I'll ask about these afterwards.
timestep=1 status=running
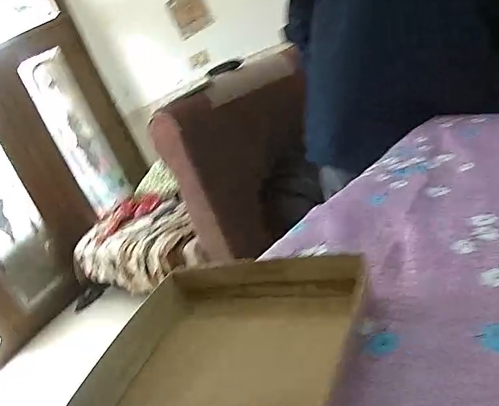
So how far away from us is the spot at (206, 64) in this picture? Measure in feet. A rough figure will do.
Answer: 8 feet
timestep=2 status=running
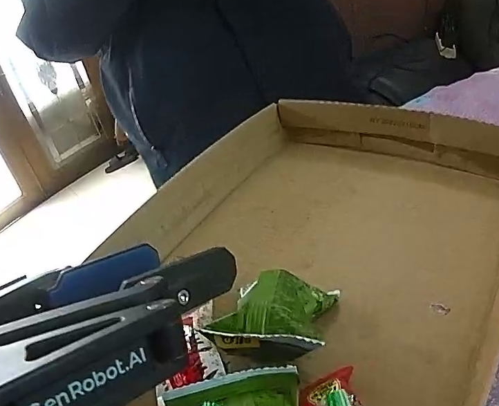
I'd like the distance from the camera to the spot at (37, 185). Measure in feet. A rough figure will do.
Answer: 9 feet
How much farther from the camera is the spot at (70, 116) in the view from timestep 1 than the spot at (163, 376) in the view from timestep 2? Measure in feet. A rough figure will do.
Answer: 10 feet
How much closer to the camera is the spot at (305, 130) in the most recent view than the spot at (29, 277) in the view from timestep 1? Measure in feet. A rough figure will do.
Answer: 8 feet
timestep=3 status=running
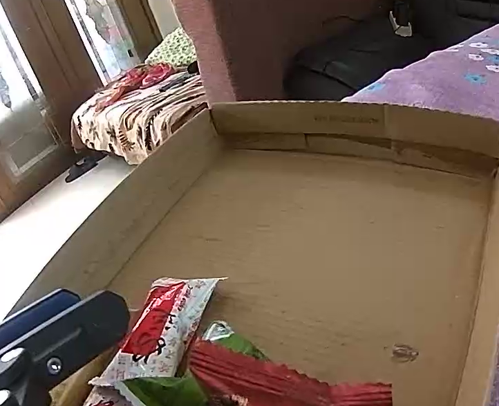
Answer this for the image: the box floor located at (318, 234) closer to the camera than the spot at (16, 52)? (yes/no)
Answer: yes
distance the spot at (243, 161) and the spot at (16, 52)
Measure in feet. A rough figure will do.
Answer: 9 feet
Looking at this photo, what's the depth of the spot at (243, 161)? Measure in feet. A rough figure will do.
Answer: 1 foot
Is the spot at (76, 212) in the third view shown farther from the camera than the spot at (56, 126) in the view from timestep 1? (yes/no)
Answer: no
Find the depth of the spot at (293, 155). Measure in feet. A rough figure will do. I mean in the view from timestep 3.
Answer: 1 foot
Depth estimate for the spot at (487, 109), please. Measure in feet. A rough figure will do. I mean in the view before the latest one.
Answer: 1 foot
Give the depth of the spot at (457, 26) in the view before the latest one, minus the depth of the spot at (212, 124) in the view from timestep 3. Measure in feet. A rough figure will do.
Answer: 4 feet
